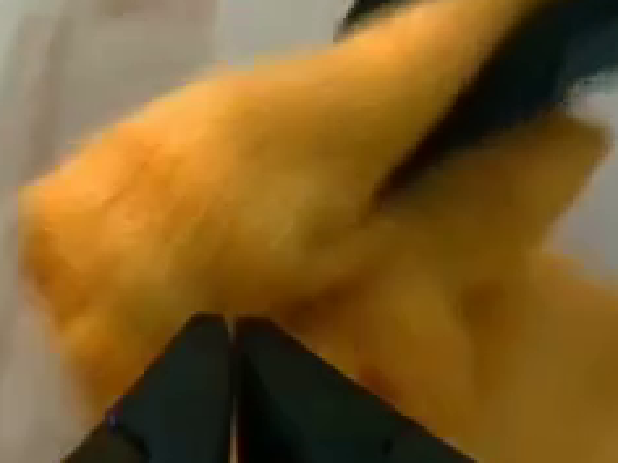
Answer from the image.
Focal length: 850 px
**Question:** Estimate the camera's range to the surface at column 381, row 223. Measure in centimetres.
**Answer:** That's 12.1 cm.

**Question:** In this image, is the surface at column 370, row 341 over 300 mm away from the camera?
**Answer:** No

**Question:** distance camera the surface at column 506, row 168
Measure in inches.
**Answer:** Looks like 5.3 in.

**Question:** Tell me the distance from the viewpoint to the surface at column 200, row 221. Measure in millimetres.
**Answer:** Approximately 104 mm.

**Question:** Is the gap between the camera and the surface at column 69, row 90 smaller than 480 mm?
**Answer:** Yes

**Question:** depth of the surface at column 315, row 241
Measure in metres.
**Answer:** The surface at column 315, row 241 sits about 0.113 m away.

